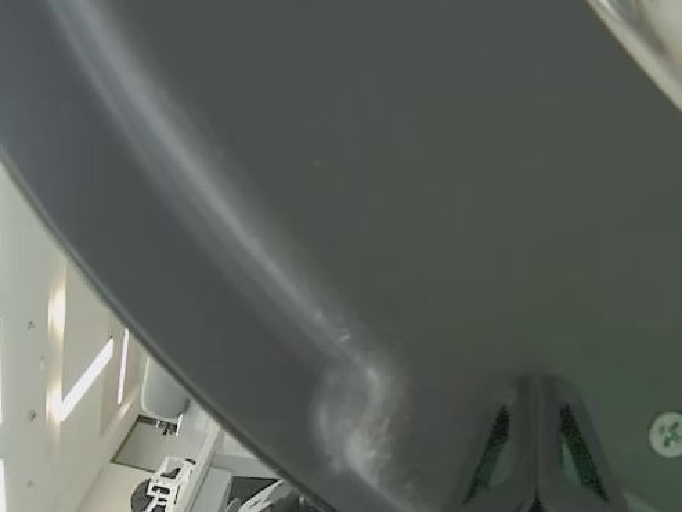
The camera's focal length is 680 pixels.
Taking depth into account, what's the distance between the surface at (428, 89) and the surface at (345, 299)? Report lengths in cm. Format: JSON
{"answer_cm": 3.5}
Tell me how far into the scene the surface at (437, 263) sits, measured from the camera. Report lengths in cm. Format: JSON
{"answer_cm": 10.9}
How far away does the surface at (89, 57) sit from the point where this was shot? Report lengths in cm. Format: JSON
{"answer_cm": 11.9}
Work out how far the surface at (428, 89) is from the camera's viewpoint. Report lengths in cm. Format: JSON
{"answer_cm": 11.0}
